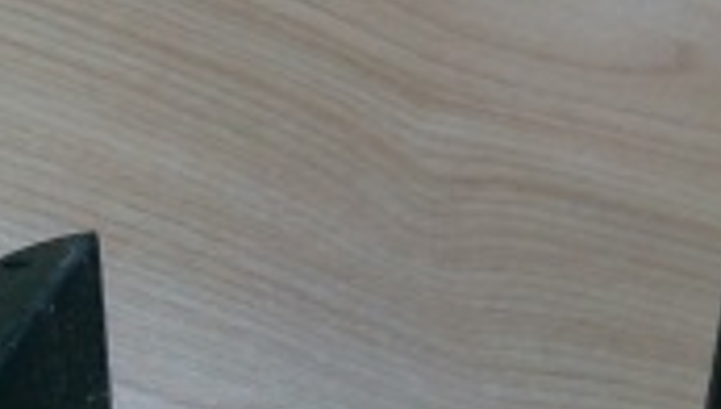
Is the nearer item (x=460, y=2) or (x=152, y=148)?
(x=152, y=148)

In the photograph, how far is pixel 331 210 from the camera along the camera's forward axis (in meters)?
0.158

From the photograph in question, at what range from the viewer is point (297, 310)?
5.85 inches

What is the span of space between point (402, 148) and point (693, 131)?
0.206ft

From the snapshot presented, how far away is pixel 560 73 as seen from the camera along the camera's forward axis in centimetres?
18.4

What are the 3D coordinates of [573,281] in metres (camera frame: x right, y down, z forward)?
(0.038, 0.014, 0.164)

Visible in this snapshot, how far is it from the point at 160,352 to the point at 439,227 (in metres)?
0.054

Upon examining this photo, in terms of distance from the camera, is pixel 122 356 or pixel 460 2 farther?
pixel 460 2

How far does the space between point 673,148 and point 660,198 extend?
13mm

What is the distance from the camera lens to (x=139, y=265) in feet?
0.477

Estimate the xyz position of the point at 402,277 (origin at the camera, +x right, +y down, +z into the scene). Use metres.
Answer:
(0.007, 0.013, 0.156)

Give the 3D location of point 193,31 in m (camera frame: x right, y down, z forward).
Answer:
(-0.031, -0.032, 0.167)

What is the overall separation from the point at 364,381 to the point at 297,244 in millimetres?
26

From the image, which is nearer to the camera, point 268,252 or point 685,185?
point 268,252

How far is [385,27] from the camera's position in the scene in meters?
0.178

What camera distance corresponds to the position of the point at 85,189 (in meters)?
0.149

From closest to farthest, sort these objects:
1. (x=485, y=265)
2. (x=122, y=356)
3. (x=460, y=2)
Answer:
(x=122, y=356) → (x=485, y=265) → (x=460, y=2)

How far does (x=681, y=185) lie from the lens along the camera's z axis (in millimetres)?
179

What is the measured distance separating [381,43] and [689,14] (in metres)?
0.072

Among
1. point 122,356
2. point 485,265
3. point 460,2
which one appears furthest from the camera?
point 460,2

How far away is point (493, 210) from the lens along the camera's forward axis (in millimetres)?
166

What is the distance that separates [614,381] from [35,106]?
11.0cm

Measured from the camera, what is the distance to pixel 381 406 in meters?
0.145
